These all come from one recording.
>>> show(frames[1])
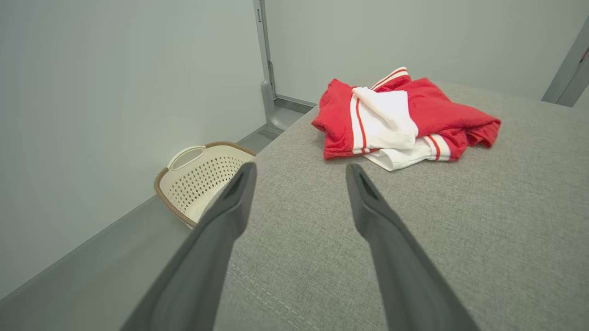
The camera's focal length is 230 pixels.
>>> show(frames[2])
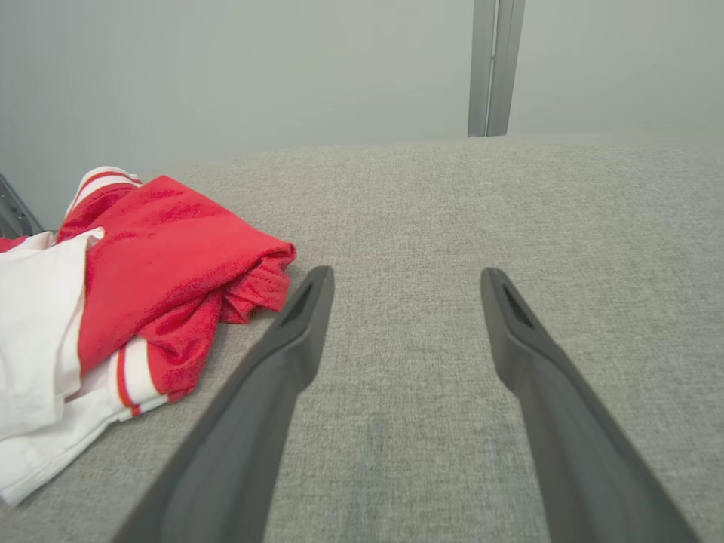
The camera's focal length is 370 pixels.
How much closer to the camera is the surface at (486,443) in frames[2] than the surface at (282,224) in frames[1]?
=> 76 mm
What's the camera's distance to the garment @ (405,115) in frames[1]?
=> 264 mm
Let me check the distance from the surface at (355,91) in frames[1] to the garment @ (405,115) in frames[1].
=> 83 mm
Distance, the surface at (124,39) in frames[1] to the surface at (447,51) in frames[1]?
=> 808 mm
